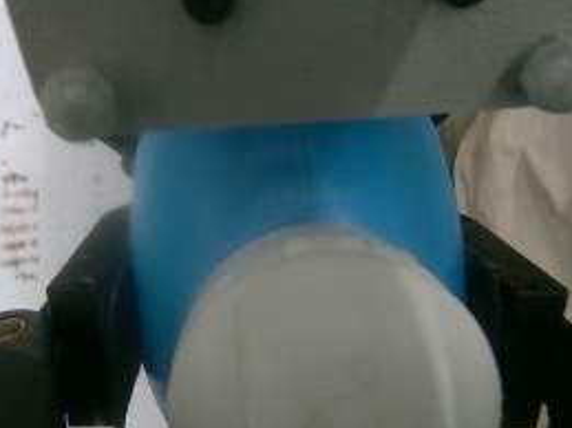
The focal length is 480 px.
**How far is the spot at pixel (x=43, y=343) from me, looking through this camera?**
approximately 6.6 cm

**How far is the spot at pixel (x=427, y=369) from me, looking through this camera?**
approximately 5.8 cm

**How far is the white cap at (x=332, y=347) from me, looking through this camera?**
approximately 5.7 cm

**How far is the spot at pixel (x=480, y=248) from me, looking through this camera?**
approximately 9.3 cm

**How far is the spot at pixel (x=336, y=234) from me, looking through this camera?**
approximately 6.8 cm

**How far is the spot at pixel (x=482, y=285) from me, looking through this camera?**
approximately 8.7 cm

